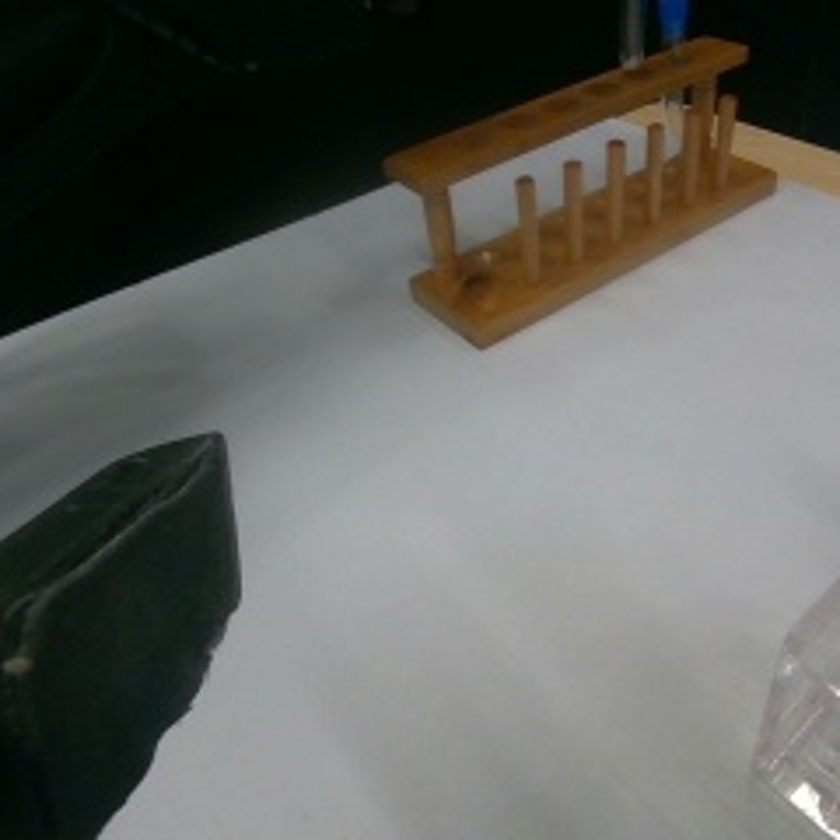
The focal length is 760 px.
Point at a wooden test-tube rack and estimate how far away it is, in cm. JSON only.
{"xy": [488, 288], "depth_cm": 41.0}
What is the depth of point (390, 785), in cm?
23.3
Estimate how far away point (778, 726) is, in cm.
20.3
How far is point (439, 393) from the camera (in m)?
0.37
